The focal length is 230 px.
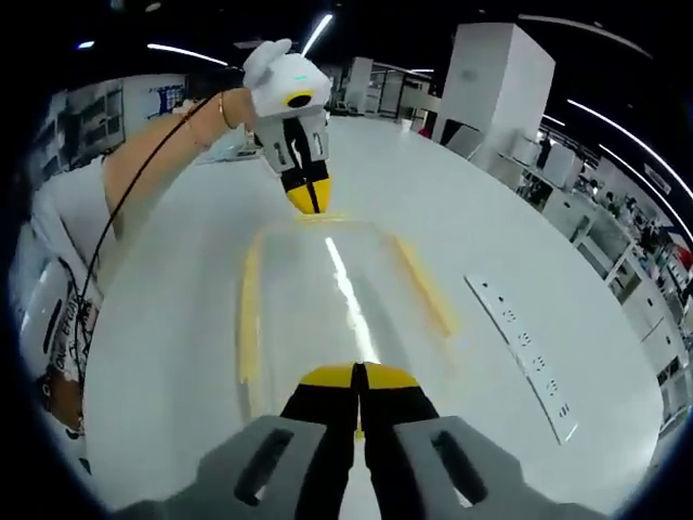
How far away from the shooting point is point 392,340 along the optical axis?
22.9cm

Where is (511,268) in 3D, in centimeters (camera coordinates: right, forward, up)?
(28.6, 35.8, -0.8)

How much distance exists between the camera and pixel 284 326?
0.732 feet

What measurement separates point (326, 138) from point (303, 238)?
155 mm

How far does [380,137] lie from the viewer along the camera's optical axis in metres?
1.002

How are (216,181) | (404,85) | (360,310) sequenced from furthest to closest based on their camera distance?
(404,85) → (216,181) → (360,310)

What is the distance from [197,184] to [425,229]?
0.540m

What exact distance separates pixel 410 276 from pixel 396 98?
6742 millimetres

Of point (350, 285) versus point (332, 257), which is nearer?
point (350, 285)

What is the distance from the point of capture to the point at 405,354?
0.715 feet

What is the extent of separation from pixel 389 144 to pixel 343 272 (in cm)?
81.6

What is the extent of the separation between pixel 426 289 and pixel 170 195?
23.19 inches

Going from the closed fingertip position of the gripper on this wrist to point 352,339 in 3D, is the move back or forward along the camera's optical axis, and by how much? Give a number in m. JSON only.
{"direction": "forward", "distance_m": 0.097}

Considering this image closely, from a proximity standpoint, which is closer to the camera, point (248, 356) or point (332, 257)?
point (248, 356)

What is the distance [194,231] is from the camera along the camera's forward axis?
0.312m

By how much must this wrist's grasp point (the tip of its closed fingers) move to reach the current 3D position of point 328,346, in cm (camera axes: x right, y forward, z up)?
(-4.1, 8.8, -2.6)

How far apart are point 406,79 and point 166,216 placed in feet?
21.976

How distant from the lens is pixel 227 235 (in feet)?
1.036

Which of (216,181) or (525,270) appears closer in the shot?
(525,270)

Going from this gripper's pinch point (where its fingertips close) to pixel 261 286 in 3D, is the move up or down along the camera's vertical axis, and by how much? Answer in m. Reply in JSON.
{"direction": "up", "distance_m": 0.028}

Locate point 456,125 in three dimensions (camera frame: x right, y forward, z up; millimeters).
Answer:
(1208, 2251, 1712)

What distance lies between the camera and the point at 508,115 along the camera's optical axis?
187.7cm

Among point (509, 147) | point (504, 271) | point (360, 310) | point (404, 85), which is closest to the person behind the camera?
point (360, 310)

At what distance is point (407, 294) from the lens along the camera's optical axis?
28.0cm

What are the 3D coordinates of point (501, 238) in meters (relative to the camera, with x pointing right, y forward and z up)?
(0.317, 0.432, 0.056)

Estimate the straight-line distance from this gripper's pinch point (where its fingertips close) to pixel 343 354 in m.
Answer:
0.093

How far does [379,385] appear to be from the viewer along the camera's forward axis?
0.085 metres
